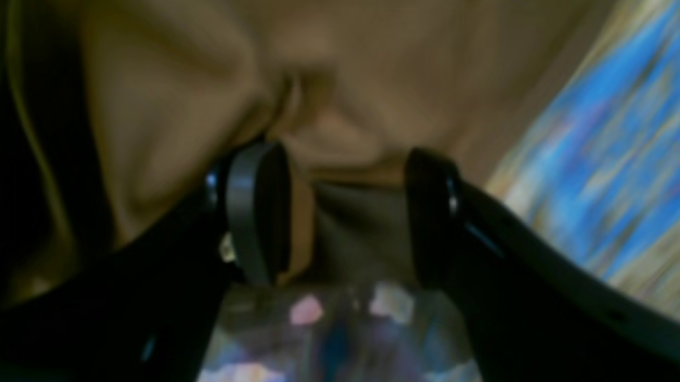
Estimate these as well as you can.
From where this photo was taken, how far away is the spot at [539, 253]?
roughly 6.6 cm
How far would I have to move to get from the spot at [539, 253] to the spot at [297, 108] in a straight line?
roughly 8.5 cm
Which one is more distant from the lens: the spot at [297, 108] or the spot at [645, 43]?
the spot at [645, 43]
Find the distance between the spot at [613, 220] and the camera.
roughly 15.6 cm
